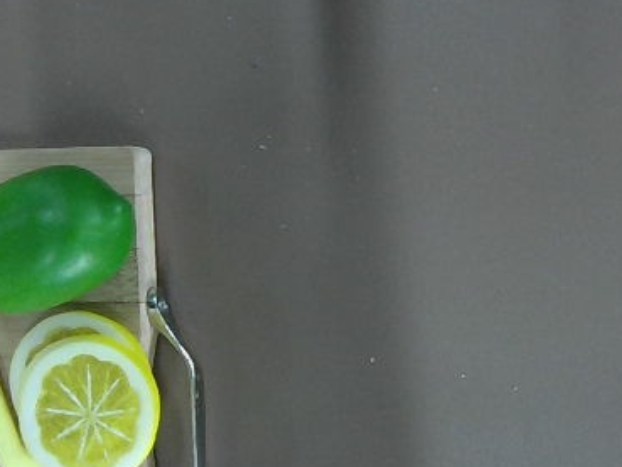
Question: Estimate how far from the lens the spot at pixel (260, 213) is.
Answer: 33.9 cm.

Question: Work out how far the spot at pixel (605, 184) is from the camera's viewpoint.
Answer: 30.9 cm.

Question: What depth would a depth sensor at the camera report for the spot at pixel (506, 317)?
Answer: 32.0 cm.

Question: Q: distance between the spot at pixel (471, 432) and the spot at pixel (260, 213)?
Answer: 12.9 cm.

